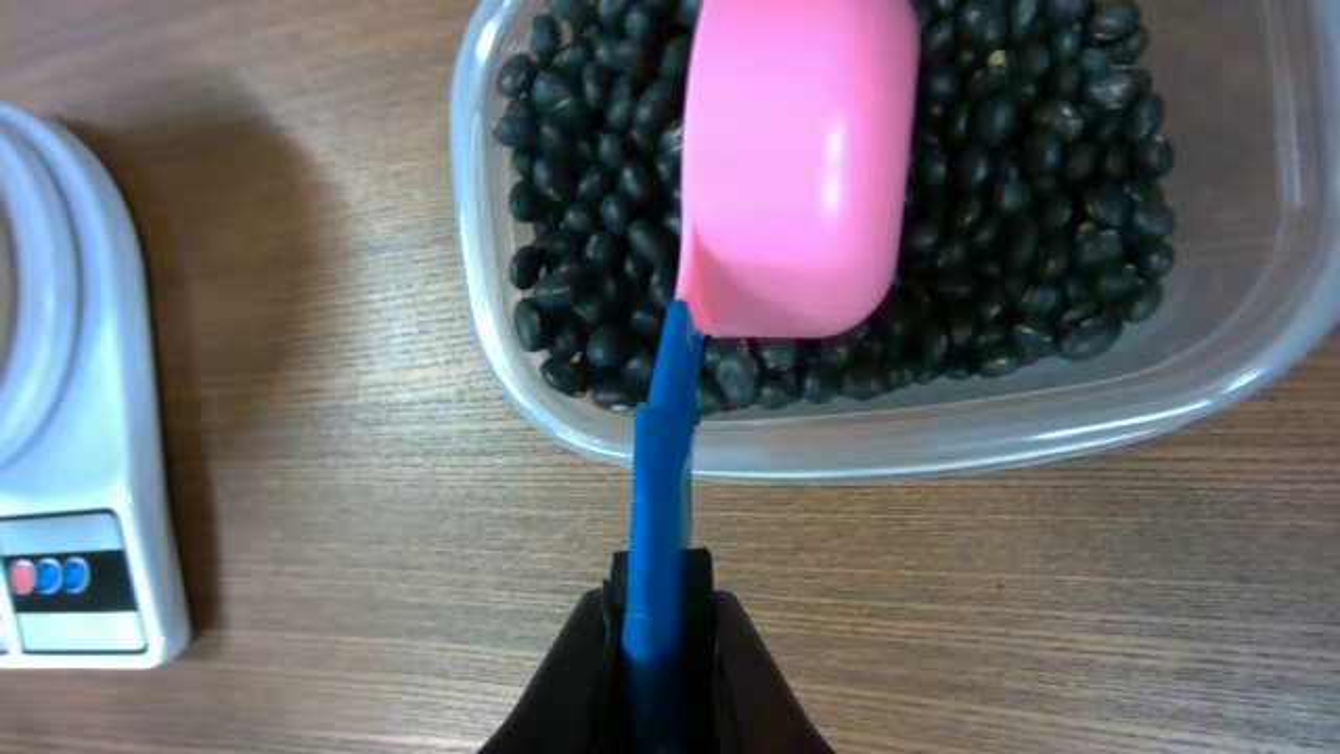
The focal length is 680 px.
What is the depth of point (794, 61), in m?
0.11
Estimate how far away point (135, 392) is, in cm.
24.3
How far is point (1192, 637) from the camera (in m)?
0.17
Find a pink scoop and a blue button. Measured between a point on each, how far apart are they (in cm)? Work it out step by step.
Pink scoop: at (802, 65), depth: about 11.3 cm
Blue button: at (76, 566), depth: about 24.8 cm
Gap in the image plane: about 26.9 cm
Depth gap = 24.8 - 11.3 = 13.5 cm
Total distance = sqrt(gap in the image plane^2 + depth gap^2) = sqrt(26.9^2 + 13.5^2) = 30.1 cm
